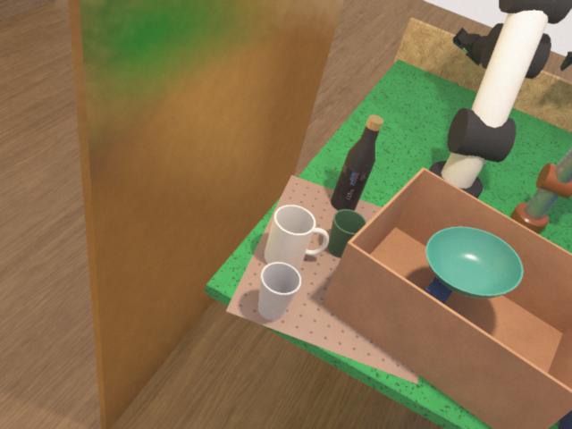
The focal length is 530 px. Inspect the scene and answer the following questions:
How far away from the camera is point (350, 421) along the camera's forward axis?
71.66 inches

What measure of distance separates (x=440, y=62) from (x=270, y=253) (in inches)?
42.41

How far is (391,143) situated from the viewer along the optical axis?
1.41m

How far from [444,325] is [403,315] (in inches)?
2.75

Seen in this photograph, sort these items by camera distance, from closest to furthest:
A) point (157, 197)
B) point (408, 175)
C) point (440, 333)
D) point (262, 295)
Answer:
point (440, 333)
point (262, 295)
point (157, 197)
point (408, 175)

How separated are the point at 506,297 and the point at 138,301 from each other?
2.906 feet

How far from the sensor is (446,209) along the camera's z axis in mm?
1066

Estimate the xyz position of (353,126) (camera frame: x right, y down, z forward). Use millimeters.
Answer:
(183, -239, 1431)

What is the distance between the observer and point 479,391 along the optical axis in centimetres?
84.2

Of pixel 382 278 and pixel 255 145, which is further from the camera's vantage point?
pixel 255 145

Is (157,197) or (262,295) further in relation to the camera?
(157,197)

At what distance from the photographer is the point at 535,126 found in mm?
1650

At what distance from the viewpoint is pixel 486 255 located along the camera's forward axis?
3.204ft

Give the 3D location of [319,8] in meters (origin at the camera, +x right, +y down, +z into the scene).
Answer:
(0.101, -0.623, 1.591)

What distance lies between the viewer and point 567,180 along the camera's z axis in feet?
3.76

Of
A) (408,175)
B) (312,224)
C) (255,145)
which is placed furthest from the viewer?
(255,145)

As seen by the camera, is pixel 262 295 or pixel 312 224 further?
pixel 312 224

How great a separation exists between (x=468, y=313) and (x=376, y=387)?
0.26 metres

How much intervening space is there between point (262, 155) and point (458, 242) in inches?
35.40

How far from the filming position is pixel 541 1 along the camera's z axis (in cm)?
103.6

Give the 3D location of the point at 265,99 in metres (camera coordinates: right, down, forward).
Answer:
(-0.059, -0.335, 1.535)

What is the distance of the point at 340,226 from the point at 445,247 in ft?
0.69

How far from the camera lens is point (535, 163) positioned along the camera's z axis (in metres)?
1.49
